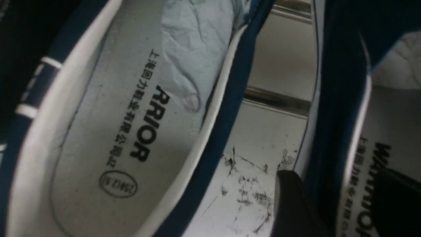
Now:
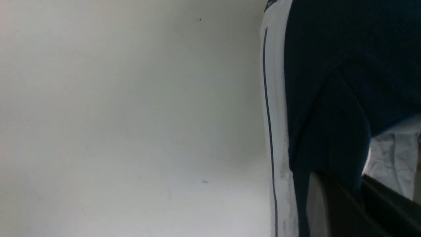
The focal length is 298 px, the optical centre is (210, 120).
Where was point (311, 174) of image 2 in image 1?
on the gripper
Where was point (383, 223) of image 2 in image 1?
on the gripper
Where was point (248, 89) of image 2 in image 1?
out of view
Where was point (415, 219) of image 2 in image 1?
on the gripper
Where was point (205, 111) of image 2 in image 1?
out of view
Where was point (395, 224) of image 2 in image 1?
on the gripper
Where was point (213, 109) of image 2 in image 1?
out of view
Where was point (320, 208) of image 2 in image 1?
on the gripper
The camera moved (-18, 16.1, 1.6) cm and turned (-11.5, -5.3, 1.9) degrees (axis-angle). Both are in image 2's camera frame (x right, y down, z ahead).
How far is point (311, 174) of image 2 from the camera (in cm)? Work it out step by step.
Match in image 1: it moves with the camera, so can't triangulate
Depth ≈ 12.1 cm
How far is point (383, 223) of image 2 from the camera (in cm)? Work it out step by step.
Match in image 1: it moves with the camera, so can't triangulate
Depth ≈ 8.8 cm
